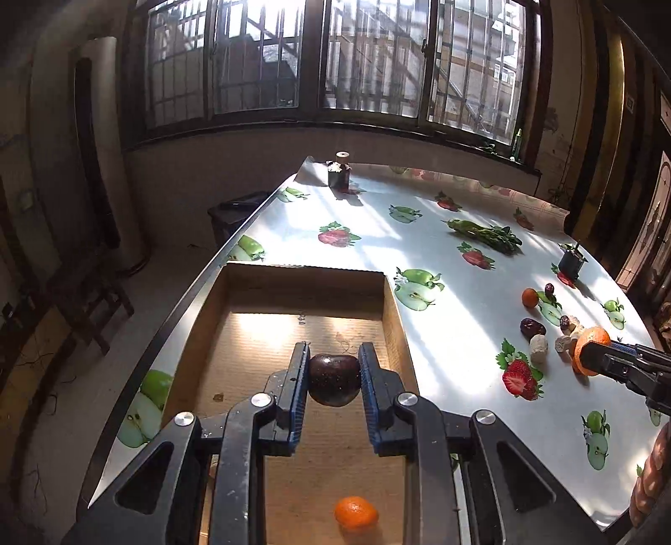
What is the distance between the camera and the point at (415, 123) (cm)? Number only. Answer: 116.1
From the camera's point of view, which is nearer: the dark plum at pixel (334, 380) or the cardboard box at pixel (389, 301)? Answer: dark plum
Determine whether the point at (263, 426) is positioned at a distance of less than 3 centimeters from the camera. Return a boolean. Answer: False
